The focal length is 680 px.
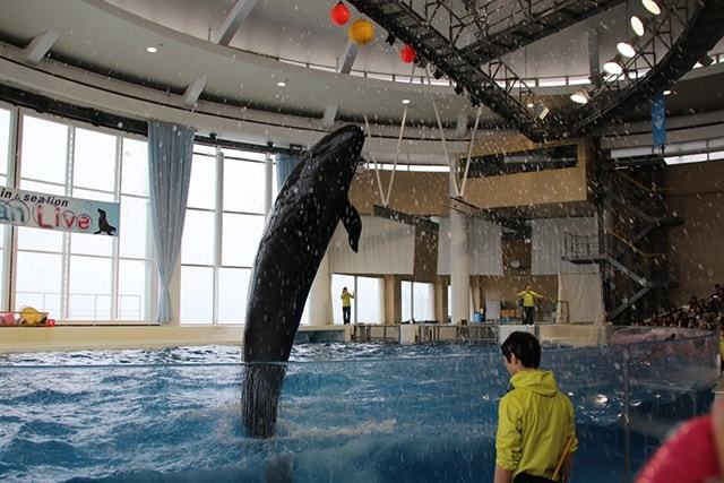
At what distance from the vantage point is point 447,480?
15.3 ft

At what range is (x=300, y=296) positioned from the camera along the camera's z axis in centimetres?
473

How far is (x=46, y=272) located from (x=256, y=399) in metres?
17.1

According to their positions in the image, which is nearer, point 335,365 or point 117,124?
point 335,365

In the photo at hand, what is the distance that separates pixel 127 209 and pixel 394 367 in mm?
18701

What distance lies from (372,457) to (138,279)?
18.4 metres

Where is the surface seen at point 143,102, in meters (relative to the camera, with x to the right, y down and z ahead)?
(-6.52, -4.14, 20.14)

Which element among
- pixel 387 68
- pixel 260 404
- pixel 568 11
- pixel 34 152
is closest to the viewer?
pixel 260 404

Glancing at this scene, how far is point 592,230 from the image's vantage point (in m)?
25.2

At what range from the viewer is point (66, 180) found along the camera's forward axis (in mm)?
19719

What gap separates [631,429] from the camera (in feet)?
16.7

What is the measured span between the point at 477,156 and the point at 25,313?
15.8 m

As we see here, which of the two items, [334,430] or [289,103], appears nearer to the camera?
[334,430]

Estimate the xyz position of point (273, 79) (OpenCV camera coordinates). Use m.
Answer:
(-2.66, -4.84, 20.23)

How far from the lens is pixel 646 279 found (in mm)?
23672

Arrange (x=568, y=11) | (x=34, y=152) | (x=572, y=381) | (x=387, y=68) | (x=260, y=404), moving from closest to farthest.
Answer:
1. (x=260, y=404)
2. (x=572, y=381)
3. (x=568, y=11)
4. (x=34, y=152)
5. (x=387, y=68)

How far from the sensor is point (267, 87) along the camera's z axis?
68.7 ft

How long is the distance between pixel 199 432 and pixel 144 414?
359 millimetres

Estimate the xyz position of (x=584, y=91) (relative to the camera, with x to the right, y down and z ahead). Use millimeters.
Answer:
(6206, -4200, 18891)

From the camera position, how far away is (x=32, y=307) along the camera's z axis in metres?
18.3

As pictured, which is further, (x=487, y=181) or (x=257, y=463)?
(x=487, y=181)

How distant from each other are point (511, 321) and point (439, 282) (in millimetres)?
7218

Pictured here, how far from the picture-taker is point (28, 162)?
63.1 feet
